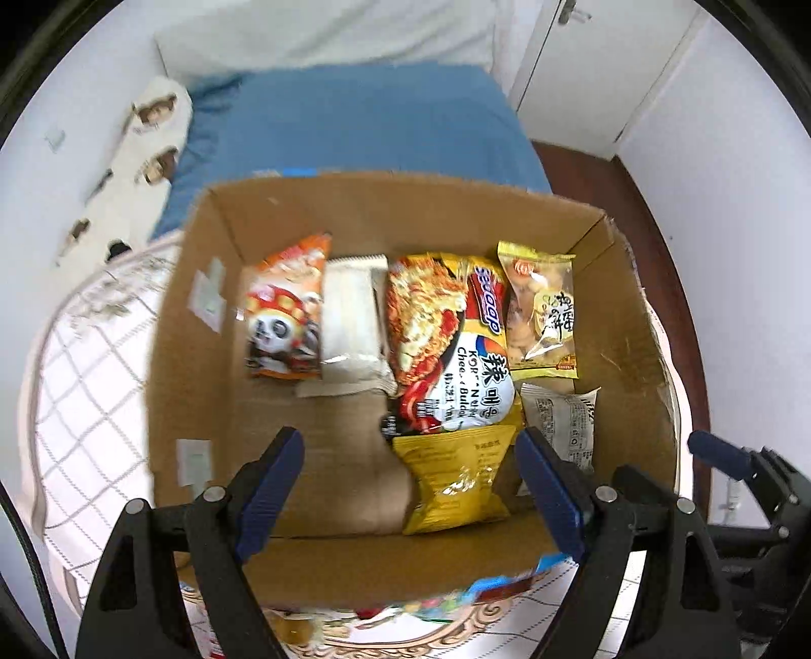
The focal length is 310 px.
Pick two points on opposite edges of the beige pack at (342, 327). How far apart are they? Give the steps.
Real size ≈ 10.7 cm
Edge pixels: (339, 258), (345, 394)
Size in pixels = √((345 - 339)² + (394 - 258)²) = 136 px
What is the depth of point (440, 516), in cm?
18.6
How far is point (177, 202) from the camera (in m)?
0.64
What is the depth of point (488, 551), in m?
0.15
